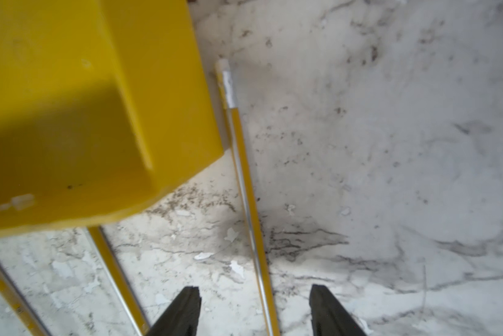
the yellow lowest drawer at pixel 85,126 height off gripper centerline, wrist view ... 6.4 centimeters up
the yellow lowest drawer at pixel 85,126 lateral side ... Left
fingertip plane to the yellow lowest drawer at pixel 85,126 ... 4.6 centimeters
